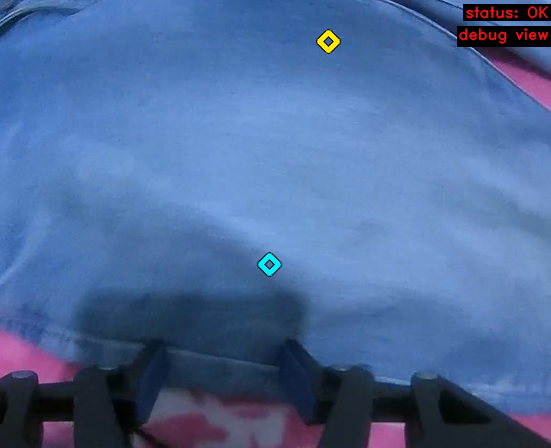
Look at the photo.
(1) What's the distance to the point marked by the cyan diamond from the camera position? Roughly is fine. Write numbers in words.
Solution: One hundred fifty-five millimetres
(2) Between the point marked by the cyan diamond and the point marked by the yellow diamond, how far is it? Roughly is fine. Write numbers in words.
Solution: One hundred twelve millimetres
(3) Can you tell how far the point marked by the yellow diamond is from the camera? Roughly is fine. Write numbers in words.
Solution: One hundred seventy-eight millimetres
